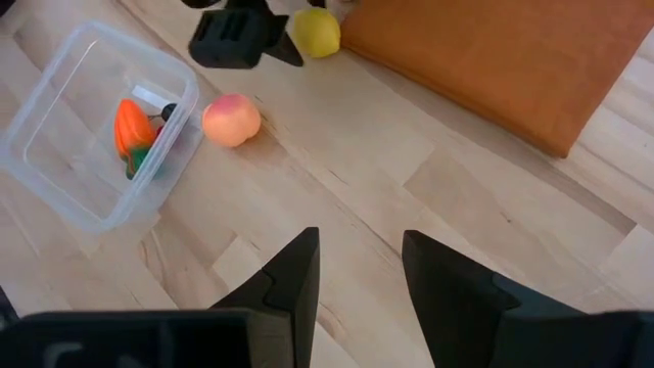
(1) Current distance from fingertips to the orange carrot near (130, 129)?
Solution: 30.3 cm.
